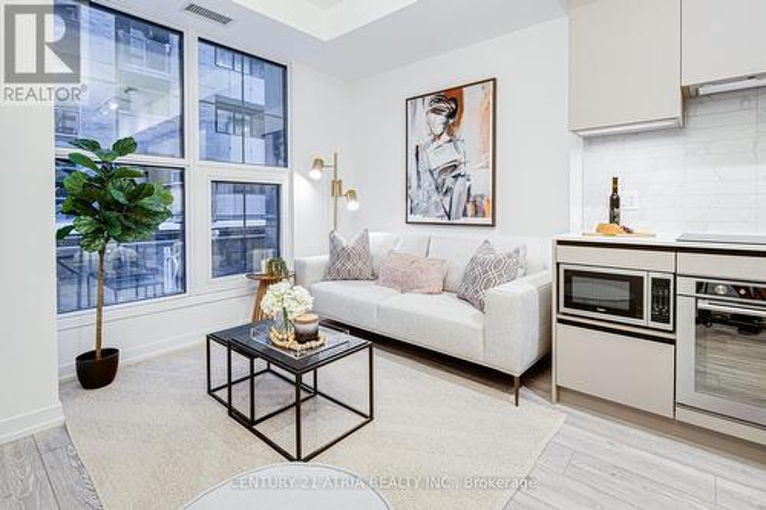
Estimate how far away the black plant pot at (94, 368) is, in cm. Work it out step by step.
Endpoints: (75, 368), (118, 368)
Actual size ≈ 27.8 cm
Apparent size = 118 - 75 = 43 px
Focal length ≈ 410 px
Depth = focal length × actual size / apparent size = 410 × 27.8 / 43 = 265.1 cm
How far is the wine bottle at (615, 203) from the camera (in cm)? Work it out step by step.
Endpoints: (614, 176), (614, 224)
Actual size ≈ 31.8 cm
Apparent size = 224 - 176 = 48 px
Depth = focal length × actual size / apparent size = 410 × 31.8 / 48 = 271.6 cm
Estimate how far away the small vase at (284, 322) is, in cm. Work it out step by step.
Endpoints: (283, 307), (283, 336)
Actual size ≈ 16.0 cm
Apparent size = 336 - 307 = 29 px
Depth = focal length × actual size / apparent size = 410 × 16.0 / 29 = 226.2 cm
